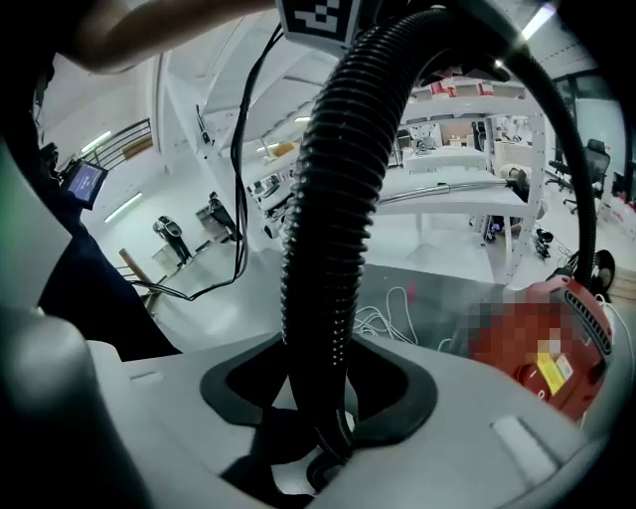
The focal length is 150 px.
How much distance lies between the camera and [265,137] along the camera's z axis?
1.345 meters

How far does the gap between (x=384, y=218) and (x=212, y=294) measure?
202.3cm

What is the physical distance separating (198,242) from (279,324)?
15.177ft

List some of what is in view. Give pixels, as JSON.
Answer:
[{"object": "hose", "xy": [328, 199]}]

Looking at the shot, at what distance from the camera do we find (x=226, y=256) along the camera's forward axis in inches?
84.92

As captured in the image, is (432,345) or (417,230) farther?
(417,230)

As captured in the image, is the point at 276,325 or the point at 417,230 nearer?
the point at 276,325

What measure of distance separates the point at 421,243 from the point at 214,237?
5.174 metres

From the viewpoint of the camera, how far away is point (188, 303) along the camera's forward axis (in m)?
1.442

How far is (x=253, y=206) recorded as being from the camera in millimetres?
1473

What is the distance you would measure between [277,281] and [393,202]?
0.912 meters

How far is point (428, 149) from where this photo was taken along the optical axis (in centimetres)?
95.7

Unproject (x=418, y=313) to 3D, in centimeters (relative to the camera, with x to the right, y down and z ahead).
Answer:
(42.3, 22.8, 54.5)

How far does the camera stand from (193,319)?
1136 millimetres

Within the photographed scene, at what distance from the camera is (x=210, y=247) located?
353.9 centimetres

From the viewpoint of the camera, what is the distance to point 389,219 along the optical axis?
1492mm

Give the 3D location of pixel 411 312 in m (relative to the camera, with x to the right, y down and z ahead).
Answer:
(0.399, 0.228, 0.563)

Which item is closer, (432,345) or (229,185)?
(432,345)
